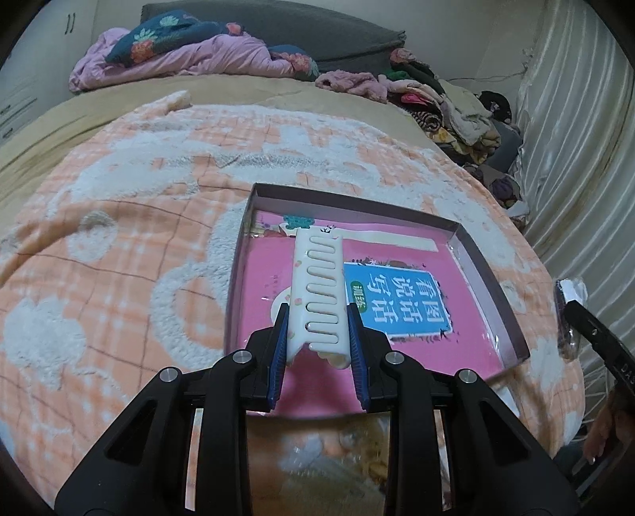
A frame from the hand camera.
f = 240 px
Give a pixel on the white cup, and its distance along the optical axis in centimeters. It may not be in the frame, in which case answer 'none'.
none
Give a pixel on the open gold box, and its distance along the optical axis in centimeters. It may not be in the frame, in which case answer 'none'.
none
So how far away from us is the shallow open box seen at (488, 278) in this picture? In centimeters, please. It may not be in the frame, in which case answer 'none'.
roughly 26.9 cm
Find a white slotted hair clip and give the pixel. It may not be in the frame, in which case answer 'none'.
(317, 286)
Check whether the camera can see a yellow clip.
no
